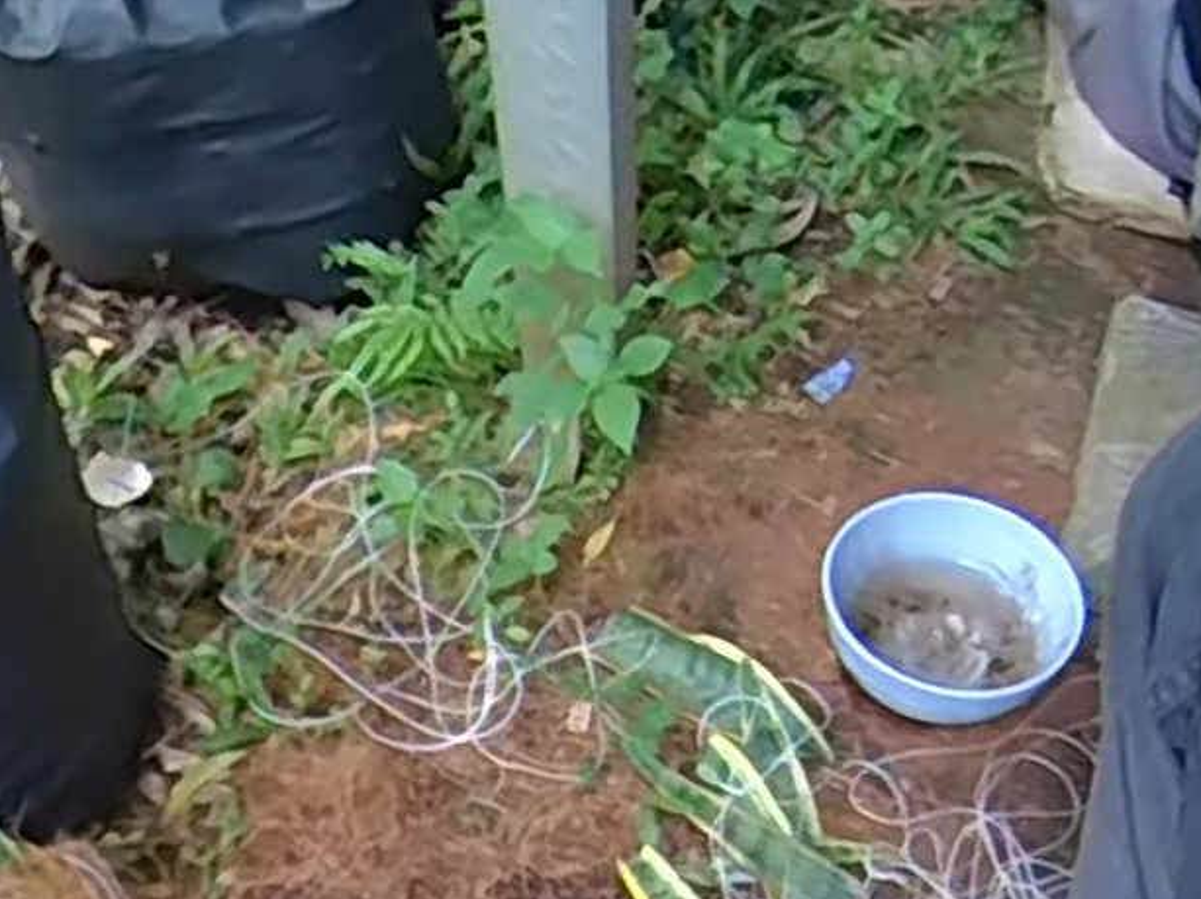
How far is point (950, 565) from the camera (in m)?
0.791
